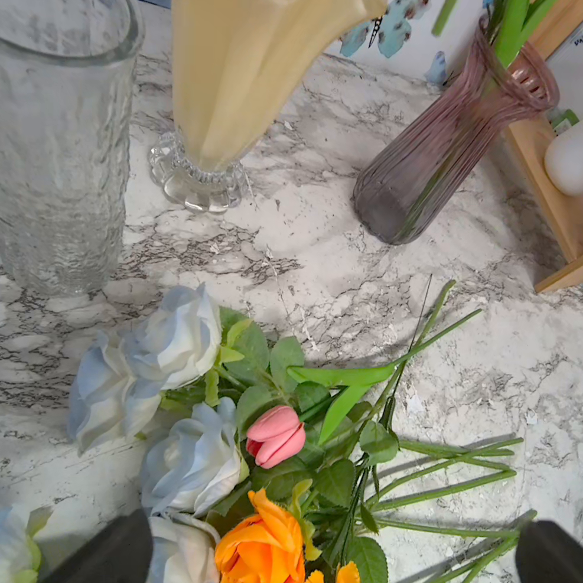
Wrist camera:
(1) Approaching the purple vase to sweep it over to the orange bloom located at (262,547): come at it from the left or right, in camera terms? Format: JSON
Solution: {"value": "right"}
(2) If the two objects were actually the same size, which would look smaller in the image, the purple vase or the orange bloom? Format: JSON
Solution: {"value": "the purple vase"}
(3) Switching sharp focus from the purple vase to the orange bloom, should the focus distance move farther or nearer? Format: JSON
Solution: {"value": "nearer"}
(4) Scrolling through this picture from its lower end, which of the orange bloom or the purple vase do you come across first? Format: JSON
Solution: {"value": "the orange bloom"}
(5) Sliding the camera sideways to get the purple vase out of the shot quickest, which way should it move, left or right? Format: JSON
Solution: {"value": "left"}
